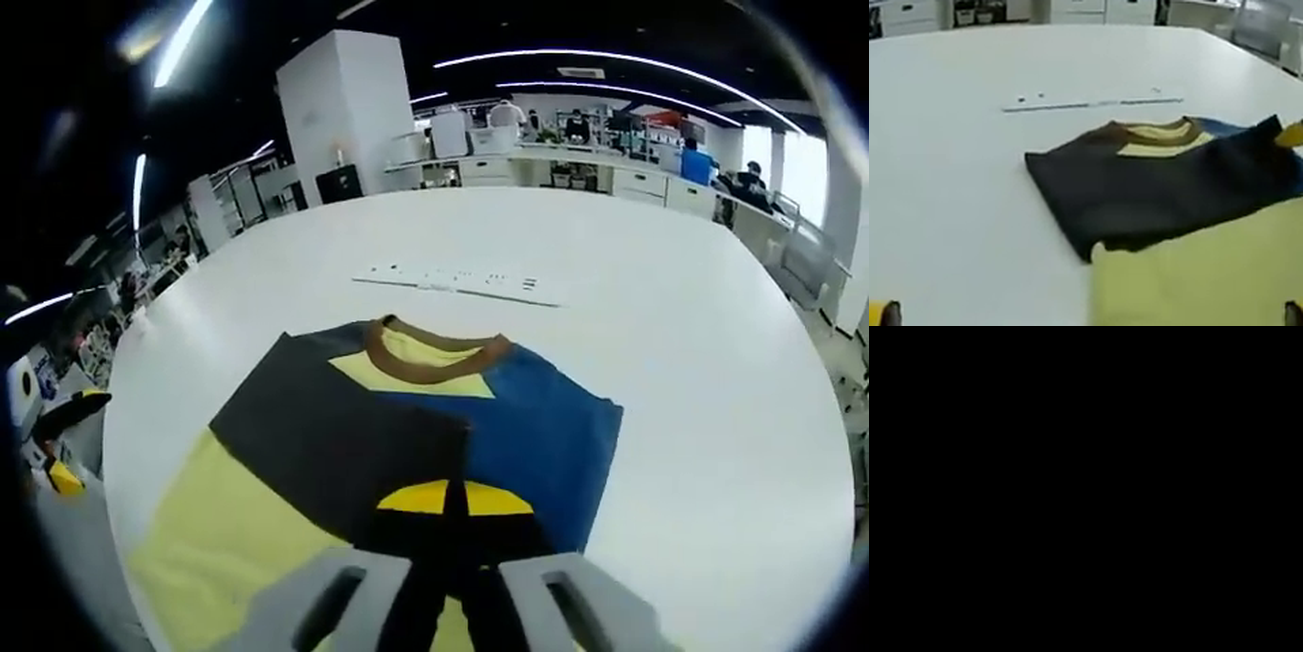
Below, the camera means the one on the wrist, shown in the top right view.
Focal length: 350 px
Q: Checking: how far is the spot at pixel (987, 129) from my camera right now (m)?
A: 0.439 m
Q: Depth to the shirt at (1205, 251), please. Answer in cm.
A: 27.5 cm
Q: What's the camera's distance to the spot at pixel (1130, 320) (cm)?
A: 21.7 cm
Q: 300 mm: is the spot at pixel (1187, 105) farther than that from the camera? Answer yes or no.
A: yes
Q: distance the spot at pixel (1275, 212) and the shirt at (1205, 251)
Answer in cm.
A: 10.7 cm
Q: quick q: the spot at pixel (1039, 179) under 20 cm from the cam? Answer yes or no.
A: no
